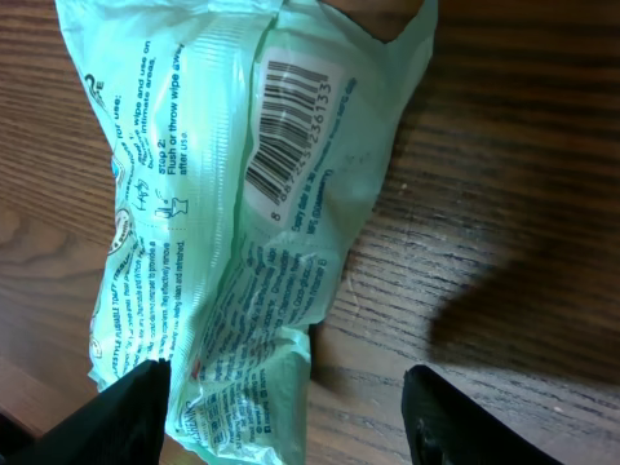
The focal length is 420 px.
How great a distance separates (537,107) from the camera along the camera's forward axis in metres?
0.07

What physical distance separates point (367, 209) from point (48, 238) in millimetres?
144

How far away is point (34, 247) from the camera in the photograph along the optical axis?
0.583 feet

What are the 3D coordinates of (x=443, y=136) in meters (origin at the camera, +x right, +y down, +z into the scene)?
(0.026, -0.019, 0.084)

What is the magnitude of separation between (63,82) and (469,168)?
4.76 inches

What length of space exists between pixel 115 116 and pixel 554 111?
0.08 metres

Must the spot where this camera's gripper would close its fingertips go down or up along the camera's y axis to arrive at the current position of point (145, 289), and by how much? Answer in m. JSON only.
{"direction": "up", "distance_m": 0.021}

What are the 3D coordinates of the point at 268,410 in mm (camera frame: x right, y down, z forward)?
(-11, 45, 105)

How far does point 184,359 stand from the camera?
9.8 cm

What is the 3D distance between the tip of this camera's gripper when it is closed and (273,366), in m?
0.01

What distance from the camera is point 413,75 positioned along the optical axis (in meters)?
0.08

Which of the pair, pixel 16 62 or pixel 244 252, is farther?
pixel 16 62

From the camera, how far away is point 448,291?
97 millimetres

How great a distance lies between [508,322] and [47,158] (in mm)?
155

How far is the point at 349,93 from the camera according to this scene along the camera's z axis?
7.4cm

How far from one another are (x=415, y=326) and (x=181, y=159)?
0.07m

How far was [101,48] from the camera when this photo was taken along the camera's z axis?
0.280 feet

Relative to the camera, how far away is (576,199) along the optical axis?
3.08 inches

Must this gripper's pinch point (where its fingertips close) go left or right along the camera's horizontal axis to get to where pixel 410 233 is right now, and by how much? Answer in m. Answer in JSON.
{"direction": "right", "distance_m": 0.028}

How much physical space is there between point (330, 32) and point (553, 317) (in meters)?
0.07

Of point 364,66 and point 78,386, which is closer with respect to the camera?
point 364,66

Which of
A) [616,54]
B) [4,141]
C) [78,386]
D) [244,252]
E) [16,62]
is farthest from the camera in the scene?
[78,386]

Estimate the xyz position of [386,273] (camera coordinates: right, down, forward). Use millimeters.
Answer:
(18, 10, 102)

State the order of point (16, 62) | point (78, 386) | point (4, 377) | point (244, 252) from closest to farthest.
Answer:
point (244, 252), point (16, 62), point (78, 386), point (4, 377)

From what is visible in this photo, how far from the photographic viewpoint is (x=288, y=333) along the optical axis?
10.5cm

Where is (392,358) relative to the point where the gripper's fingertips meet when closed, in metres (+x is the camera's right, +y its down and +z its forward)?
(0.027, -0.001, 0.018)
